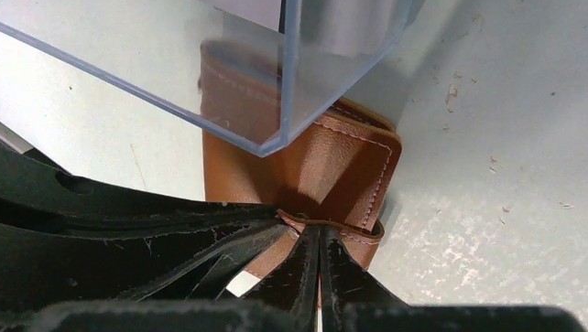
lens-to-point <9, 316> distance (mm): 58
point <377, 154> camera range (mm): 126
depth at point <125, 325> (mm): 34
